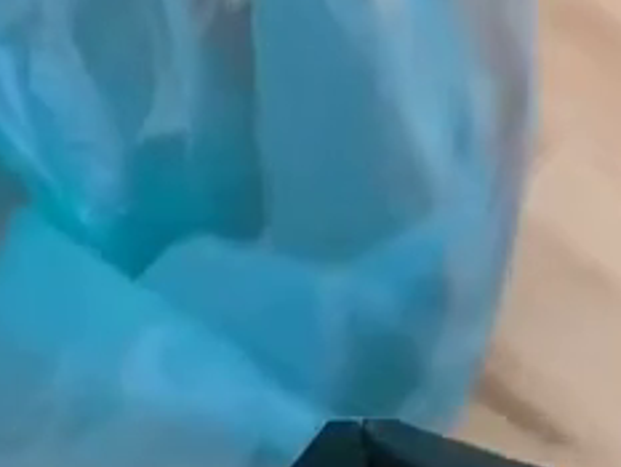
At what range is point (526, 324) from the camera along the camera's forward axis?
35.3 centimetres

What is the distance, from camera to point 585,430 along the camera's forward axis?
33.4cm

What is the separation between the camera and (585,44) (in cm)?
38.9

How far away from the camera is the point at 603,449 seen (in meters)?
0.330

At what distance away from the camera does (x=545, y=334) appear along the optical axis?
35.0cm

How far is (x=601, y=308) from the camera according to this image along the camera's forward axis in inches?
13.74
